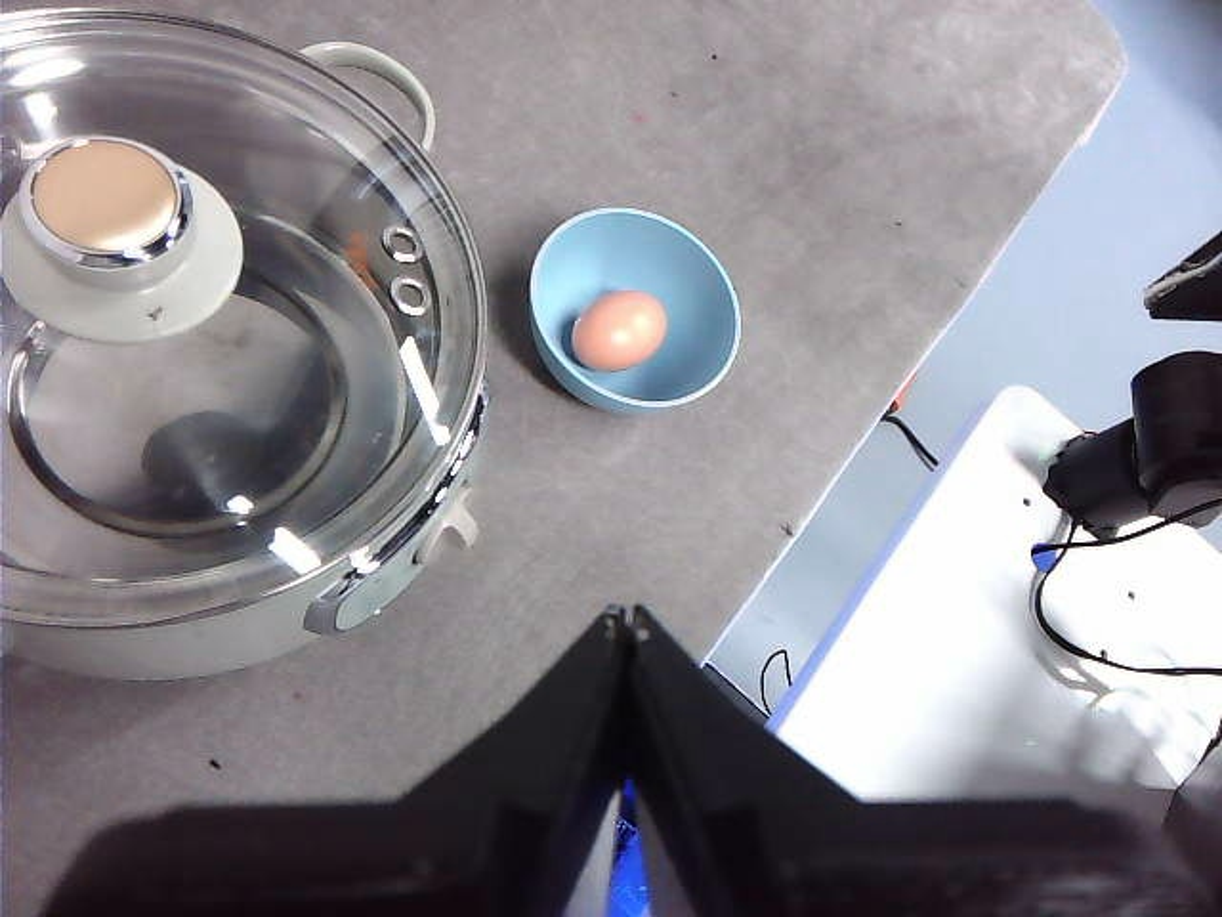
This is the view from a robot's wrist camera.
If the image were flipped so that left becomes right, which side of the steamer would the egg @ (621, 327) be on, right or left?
left

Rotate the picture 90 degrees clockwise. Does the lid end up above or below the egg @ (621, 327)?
above

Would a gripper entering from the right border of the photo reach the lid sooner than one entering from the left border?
no

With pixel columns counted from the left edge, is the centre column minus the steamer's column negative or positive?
positive

